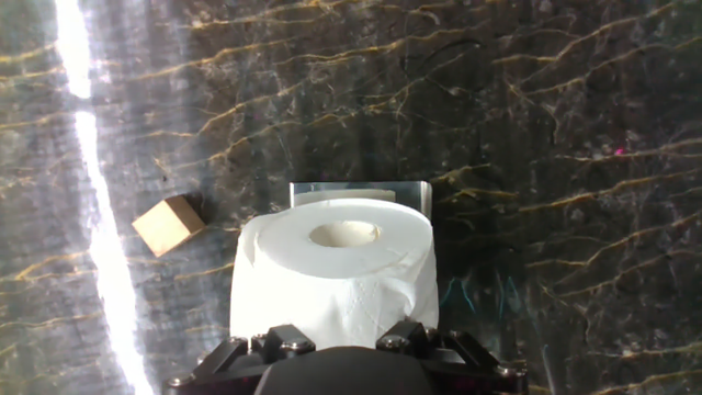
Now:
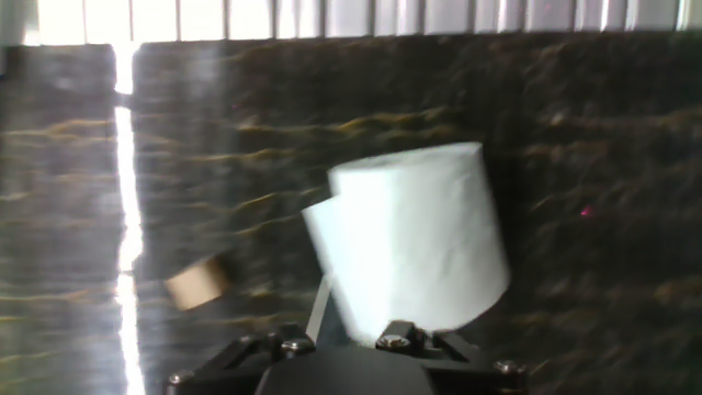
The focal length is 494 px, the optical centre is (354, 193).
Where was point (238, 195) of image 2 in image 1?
[202, 114]
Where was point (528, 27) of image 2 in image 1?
out of view
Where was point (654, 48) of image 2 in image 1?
out of view
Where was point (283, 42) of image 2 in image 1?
out of view
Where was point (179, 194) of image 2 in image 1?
[133, 124]
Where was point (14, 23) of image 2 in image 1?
out of view
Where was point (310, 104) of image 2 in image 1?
out of view
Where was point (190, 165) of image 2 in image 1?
[140, 86]
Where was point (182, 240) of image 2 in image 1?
[145, 179]
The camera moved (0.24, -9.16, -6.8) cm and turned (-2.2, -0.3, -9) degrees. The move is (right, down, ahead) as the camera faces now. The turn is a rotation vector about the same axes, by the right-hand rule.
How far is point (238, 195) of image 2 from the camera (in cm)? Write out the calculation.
Same point in image 1: (202, 114)
Lens distortion: small
Corrected for the turn = (202, 114) rotated by (2.2, 0.3, 9) degrees = (219, 72)
Shift in y = 72 - 195 = -123 px
Pixels from centre = 72 - 193 = -121 px
Depth = (focal length * move down - pixels from centre * move ahead) / shift = (494 * (-9.16) - (-121) * (-6.8)) / (-123) = (-4525.04 - 822.8) / (-123) = -5347.84 / (-123) = 43.5 cm
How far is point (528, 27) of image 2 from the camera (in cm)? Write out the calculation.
Same point in image 1: out of view, so can't triangulate
Depth: about 40.1 cm
